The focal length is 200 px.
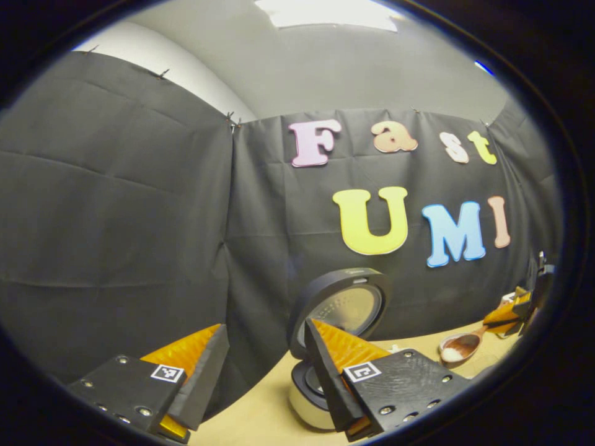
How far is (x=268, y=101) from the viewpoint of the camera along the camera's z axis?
2458mm

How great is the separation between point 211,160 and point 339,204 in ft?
2.348

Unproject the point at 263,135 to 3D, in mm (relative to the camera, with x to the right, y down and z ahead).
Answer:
(-191, -619, 1103)

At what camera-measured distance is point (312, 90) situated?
2166 millimetres

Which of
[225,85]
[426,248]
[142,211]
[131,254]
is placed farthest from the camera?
[225,85]

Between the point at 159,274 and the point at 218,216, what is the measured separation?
46.3 cm

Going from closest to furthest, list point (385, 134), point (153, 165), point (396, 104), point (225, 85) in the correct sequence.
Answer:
1. point (153, 165)
2. point (385, 134)
3. point (225, 85)
4. point (396, 104)

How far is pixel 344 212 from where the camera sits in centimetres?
87.6

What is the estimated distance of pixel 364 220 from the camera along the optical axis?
848 mm

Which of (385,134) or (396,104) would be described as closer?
(385,134)

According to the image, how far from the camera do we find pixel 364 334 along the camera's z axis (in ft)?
1.307

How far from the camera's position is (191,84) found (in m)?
1.249

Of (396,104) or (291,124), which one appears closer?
(291,124)

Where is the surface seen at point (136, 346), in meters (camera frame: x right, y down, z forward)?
(-0.517, 0.485, 0.366)

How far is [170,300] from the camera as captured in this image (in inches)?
22.53

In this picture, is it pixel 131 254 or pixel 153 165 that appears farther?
pixel 153 165

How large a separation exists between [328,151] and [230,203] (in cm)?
61.8

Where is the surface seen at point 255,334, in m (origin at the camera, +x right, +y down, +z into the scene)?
(-0.187, 0.642, 0.834)

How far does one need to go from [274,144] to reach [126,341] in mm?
1280

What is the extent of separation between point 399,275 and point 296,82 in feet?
8.883

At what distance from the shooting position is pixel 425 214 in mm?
799

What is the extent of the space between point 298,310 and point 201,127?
3.611ft

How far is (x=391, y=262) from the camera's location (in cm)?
79.1
